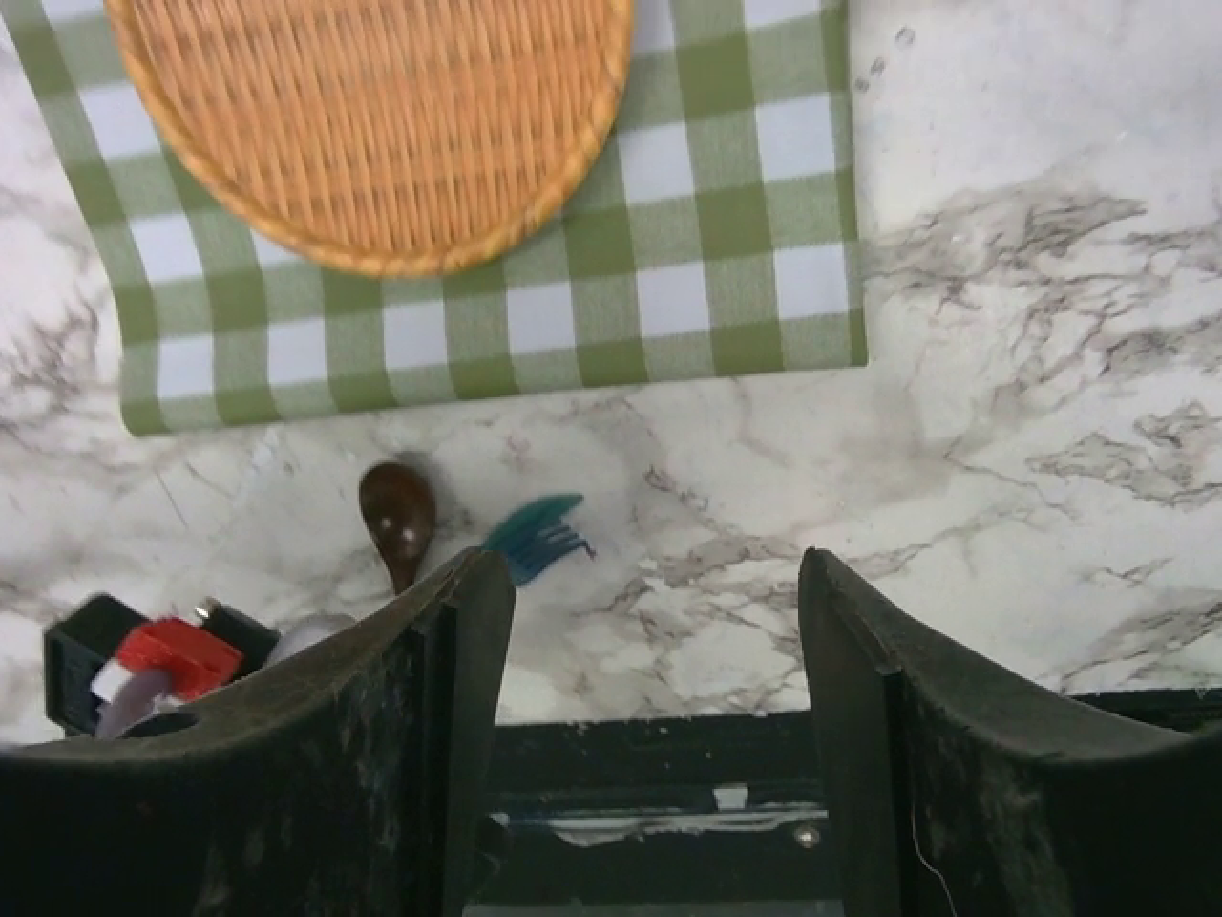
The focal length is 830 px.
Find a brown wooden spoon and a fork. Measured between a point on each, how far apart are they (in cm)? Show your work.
Brown wooden spoon: at (398, 497), depth ≈ 34.4 cm
Fork: at (531, 539), depth ≈ 36.1 cm
Difference in the image plane ≈ 5.6 cm
Depth difference = 36.1 - 34.4 = 1.7 cm
Total distance = sqrt(difference in the image plane^2 + depth difference^2) = sqrt(5.6^2 + 1.7^2) = 5.9 cm
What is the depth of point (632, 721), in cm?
40.1
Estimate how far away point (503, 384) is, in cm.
31.6
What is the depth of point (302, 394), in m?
0.325
